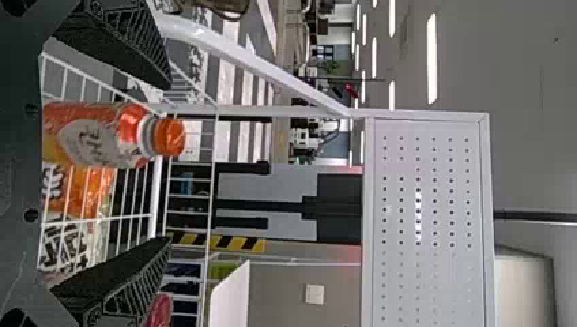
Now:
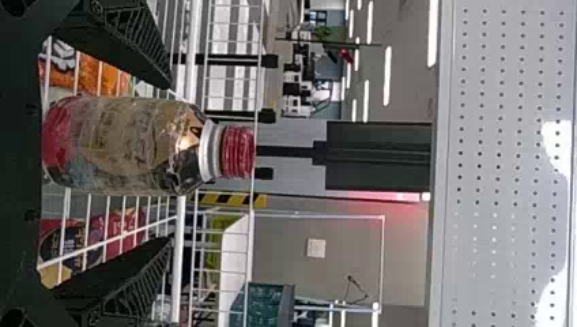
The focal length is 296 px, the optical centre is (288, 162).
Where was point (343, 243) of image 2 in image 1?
[342, 289]
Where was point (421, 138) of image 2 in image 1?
hidden
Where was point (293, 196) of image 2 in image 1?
[291, 241]
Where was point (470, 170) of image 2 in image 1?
[393, 281]
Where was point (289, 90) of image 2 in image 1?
[296, 124]
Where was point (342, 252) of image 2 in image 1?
[340, 299]
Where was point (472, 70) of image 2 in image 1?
[393, 190]
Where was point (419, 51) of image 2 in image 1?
[420, 87]
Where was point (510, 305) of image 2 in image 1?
out of view
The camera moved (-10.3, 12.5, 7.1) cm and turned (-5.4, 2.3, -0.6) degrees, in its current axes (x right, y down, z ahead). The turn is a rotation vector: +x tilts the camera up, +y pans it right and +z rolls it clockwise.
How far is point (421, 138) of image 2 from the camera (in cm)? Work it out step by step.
Match in image 1: hidden, so can't triangulate
Depth ≈ 136.7 cm
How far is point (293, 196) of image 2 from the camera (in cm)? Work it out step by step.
Match in image 1: (291, 241)
Lens distortion: small
With the camera's turn undone = (291, 241) rotated by (5.4, -2.3, 0.6) degrees = (278, 212)
Parallax in y = 212 − 196 = 16 px
Pixels from centre = 212 − 162 = 50 px
Depth = (focal length × move down − pixels from centre × move ahead) / parallax = (296 × 12.5 − 50 × 7.1) / 16 = (3700 − 355) / 16 = 3345 / 16 = 209.1 cm
